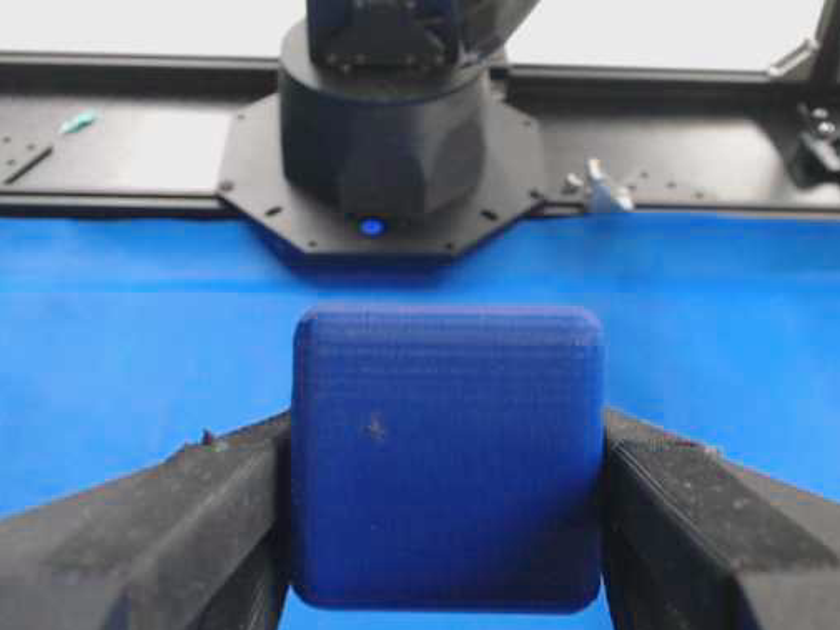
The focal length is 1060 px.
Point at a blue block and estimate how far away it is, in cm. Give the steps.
Location: (448, 456)
Edge pixels: (292, 457), (602, 461)
Size in pixels = √((602 - 292)² + (461 - 457)²) = 310 px
True size ≈ 4.2 cm
Depth = focal length × true size / size in pixels = 1060 × 4.2 / 310 = 14.4 cm
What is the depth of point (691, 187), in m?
0.689
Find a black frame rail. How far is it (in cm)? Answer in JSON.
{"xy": [102, 203], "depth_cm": 63.0}
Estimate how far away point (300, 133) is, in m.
0.606
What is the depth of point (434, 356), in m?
0.143
